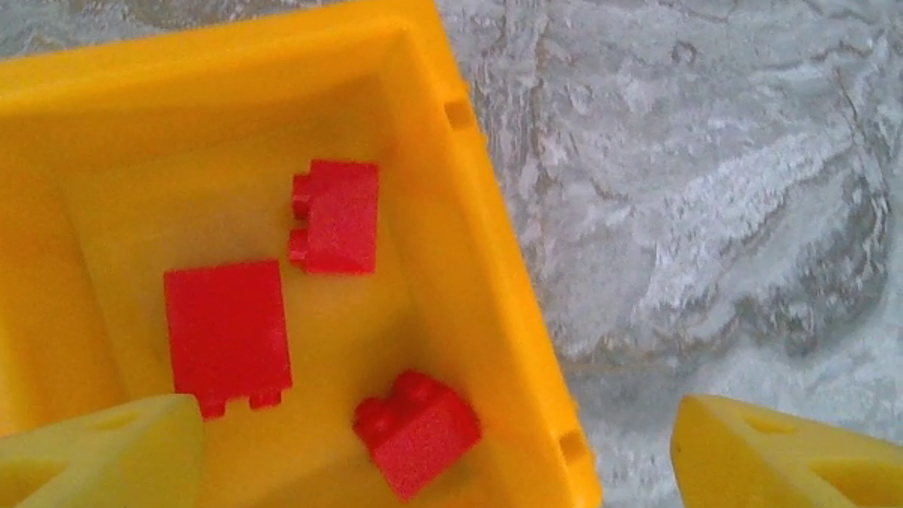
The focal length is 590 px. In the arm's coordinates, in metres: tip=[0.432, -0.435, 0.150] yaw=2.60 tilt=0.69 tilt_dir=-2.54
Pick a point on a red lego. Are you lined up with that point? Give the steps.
Red lego: at (419, 430)
Spot straight below the gripper: (326, 364)
Offset right in the image ≈ 0.025 m
Offset up in the image ≈ -0.018 m
Image right, in the arm's axes = (cos(yaw), sin(yaw)) = (cos(2.60), sin(2.60)) = (-0.857, 0.516)
Image up, in the arm's axes = (-sin(yaw), cos(yaw)) = (-0.516, -0.857)
Move = offset right * image right + offset up * image up = 0.025 * (-0.857, 0.516) + (-0.018) * (-0.516, -0.857) = (-0.012, 0.028) m
Goal = tip + move = (0.432, -0.435) + (-0.012, 0.028) = (0.420, -0.407) m
Distance to move = sqrt((-0.012)^2 + 0.028^2) = 0.030 m
Lined up (within 0.02 m)? 0.030 >= 0.02, so no
